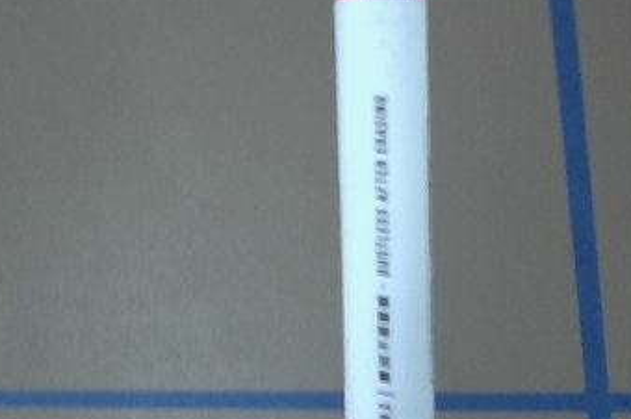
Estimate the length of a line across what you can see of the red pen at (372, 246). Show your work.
Actual size ≈ 1.3 cm
Edges: (340, 247), (431, 246)
Size in the image = √((431 − 340)² + (247 − 246)²) = 91 px
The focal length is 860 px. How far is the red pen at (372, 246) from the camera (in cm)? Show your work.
Distance = focal length × actual size ÷ size in the image = 860 × 1.3 ÷ 91 = 12.3 cm
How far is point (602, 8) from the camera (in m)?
0.36
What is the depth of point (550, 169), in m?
0.38
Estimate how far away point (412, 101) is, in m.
0.12
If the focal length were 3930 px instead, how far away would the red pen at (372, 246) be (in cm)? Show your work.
Distance = focal length × actual size ÷ size in the image = 3930 × 1.3 ÷ 91 = 56.1 cm
